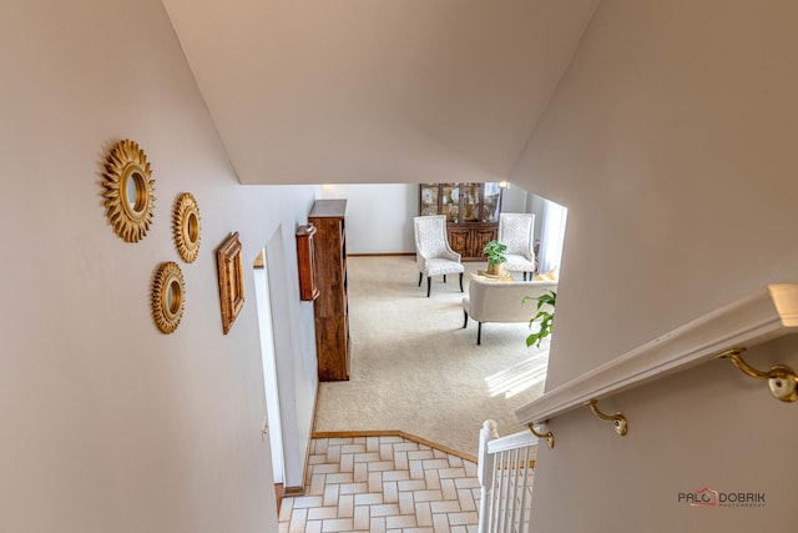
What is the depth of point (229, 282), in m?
1.827
